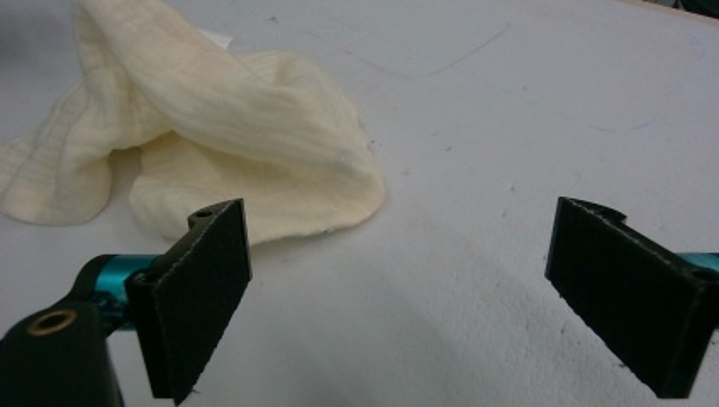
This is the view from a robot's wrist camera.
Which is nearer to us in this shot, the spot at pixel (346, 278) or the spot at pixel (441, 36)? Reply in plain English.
It's the spot at pixel (346, 278).

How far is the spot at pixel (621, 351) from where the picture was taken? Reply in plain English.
Estimated at 3.0 in.

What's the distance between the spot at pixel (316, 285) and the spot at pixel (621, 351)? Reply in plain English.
About 4.3 in, straight-line.

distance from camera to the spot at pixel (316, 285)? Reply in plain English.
Around 6.2 in.

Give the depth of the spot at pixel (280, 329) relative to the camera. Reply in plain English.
I'd estimate 5.7 in.

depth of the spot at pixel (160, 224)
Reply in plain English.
It's 6.9 in away.

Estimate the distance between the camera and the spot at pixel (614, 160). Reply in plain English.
The spot at pixel (614, 160) sits about 8.0 in away.

